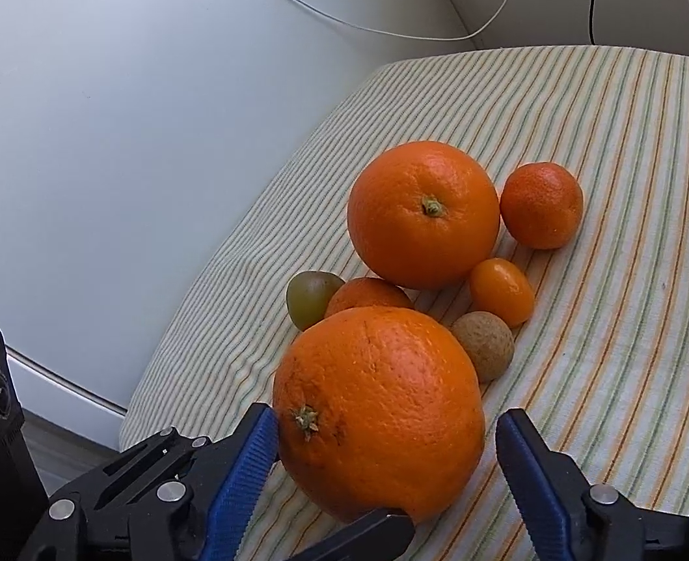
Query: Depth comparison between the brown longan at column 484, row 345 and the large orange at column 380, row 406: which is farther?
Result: I think the brown longan.
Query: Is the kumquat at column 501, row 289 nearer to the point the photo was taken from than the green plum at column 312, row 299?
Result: Yes.
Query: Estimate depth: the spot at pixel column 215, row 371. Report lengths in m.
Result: Close to 0.239 meters.
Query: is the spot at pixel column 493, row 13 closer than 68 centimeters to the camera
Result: Yes.
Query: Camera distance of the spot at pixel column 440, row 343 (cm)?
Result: The spot at pixel column 440, row 343 sits about 10.7 centimeters away.
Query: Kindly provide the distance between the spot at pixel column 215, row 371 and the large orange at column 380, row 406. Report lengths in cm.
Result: They're about 17.0 centimeters apart.
